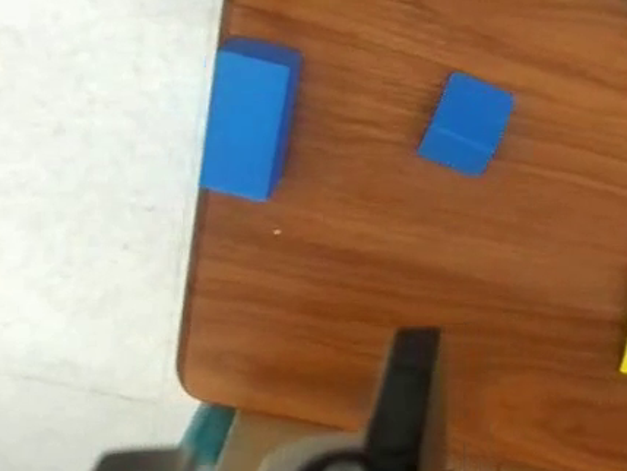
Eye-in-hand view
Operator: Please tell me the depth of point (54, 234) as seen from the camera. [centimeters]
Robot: 136.0 cm.
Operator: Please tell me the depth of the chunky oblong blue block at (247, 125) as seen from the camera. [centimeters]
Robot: 44.0 cm.
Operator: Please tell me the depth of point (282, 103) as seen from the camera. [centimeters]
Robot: 43.5 cm.
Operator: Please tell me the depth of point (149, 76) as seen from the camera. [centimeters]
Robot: 126.4 cm.
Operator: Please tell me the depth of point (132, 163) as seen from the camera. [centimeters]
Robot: 130.5 cm.
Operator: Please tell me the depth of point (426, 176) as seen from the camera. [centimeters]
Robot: 46.4 cm.
